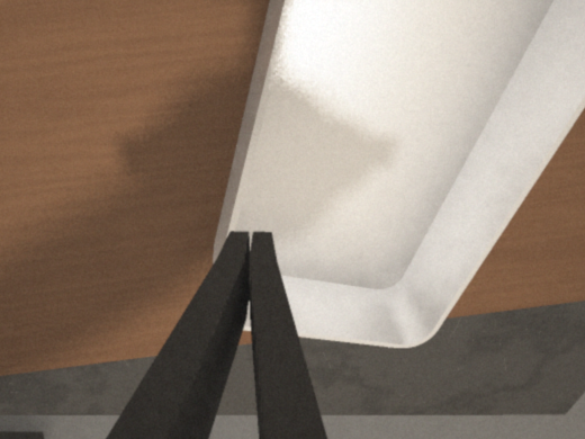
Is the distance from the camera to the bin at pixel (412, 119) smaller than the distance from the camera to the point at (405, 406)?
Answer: Yes
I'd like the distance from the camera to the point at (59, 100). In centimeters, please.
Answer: 23.8 centimeters
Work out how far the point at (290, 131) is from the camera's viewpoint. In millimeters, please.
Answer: 265 millimeters
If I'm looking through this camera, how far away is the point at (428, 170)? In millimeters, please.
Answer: 294 millimeters
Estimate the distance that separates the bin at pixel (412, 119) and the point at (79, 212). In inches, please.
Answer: 9.3 inches
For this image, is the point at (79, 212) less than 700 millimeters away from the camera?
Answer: Yes
